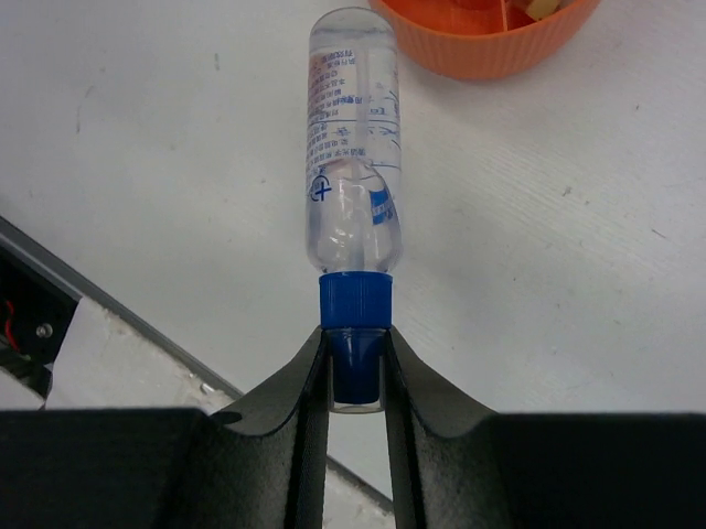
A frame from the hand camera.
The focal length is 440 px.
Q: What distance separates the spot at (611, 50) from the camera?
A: 0.271 metres
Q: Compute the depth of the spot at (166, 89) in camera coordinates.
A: 0.348 metres
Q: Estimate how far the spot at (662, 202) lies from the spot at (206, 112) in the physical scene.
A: 0.333 metres
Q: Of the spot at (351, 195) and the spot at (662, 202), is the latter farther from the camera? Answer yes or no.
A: Yes
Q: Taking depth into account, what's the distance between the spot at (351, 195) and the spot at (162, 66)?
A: 0.303 metres
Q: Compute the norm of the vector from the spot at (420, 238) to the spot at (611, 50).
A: 0.170 metres
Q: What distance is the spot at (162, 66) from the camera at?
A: 0.346 metres
